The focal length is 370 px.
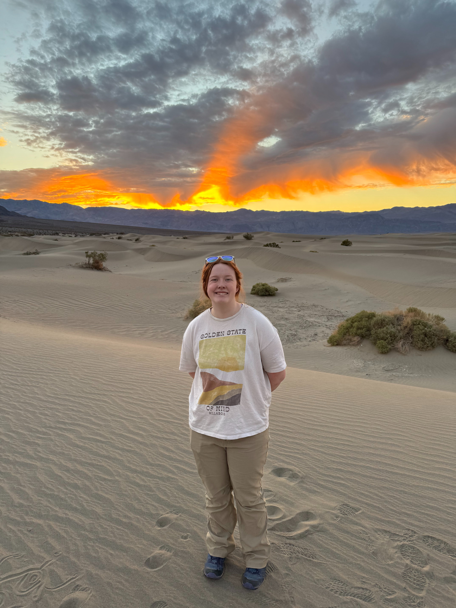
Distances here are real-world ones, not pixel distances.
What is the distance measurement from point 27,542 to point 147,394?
2814 millimetres

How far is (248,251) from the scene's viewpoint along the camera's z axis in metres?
32.1

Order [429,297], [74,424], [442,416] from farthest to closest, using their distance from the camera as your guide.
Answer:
[429,297], [442,416], [74,424]

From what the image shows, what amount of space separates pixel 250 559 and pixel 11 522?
75.7 inches

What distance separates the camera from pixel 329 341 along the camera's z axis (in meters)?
10.4

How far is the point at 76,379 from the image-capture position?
5.94 meters

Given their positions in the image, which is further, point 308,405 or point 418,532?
point 308,405

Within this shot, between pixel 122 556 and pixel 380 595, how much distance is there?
1775 millimetres

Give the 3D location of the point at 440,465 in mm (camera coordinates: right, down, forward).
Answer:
(2227, 1695, 3885)

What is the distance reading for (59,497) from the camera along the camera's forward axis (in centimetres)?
323

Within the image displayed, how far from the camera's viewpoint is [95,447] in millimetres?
3986

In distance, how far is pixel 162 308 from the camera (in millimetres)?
14508

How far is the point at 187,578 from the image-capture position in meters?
2.53

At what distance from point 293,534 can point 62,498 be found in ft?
6.50

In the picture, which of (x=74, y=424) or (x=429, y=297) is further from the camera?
(x=429, y=297)

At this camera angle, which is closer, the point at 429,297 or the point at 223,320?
the point at 223,320

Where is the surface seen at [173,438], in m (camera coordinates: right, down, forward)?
(-0.63, 1.55, 4.27)

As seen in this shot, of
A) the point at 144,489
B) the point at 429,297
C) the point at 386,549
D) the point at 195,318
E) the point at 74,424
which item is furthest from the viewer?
the point at 429,297

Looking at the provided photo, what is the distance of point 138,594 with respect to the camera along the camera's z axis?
2.41m

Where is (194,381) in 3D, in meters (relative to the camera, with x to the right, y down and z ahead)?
(-0.21, 0.50, 2.41)

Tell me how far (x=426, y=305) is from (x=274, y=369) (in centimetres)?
1581

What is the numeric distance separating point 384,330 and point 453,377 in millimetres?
1864

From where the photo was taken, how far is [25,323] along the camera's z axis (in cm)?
1090
